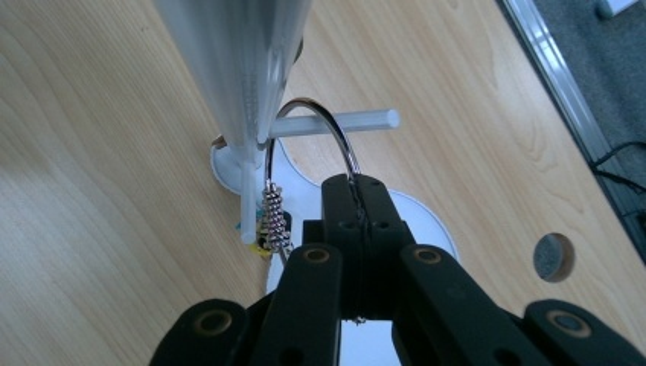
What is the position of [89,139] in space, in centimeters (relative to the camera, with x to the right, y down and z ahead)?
(-17.5, -3.3, 24.7)

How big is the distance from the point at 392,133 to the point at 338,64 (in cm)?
7.6

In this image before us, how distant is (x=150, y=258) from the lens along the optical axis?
0.25 metres

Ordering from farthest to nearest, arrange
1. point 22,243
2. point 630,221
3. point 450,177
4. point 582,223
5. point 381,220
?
1. point 630,221
2. point 582,223
3. point 450,177
4. point 22,243
5. point 381,220

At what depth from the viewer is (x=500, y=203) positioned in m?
0.31

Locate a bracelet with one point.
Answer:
(308, 138)

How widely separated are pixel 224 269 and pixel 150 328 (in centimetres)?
7.0

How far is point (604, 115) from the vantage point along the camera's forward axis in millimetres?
1091

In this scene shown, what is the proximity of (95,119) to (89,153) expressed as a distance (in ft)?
0.09

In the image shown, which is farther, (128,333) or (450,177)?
(450,177)

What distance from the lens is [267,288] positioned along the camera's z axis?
25.9cm

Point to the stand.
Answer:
[252, 69]

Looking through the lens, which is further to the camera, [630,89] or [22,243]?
[630,89]

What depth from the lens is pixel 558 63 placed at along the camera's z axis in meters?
1.05

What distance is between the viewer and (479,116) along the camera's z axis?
0.31 meters

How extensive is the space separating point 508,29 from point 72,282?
1.421 ft

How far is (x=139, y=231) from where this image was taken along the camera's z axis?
9.93 inches

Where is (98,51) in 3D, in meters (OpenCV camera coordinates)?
(-0.170, -0.101, 0.250)

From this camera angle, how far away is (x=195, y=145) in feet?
0.86
